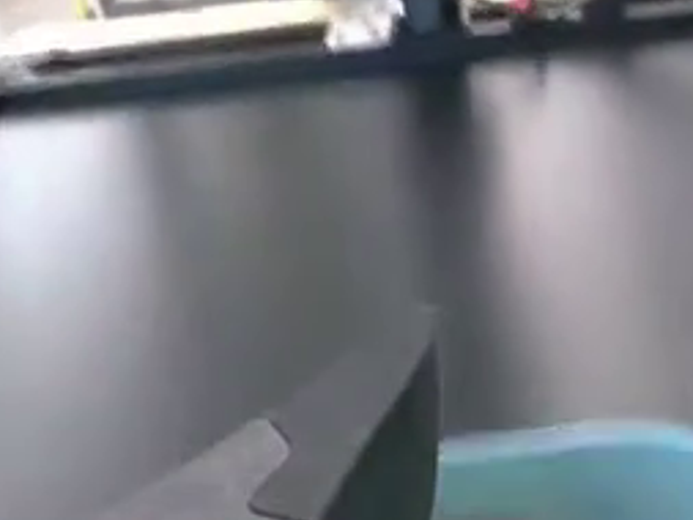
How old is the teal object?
Can't tell from the photo.

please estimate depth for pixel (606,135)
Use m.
0.565m

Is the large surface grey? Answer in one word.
Yes

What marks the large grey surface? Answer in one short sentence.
It has blurry light and dark streaks from reflections and shadows.

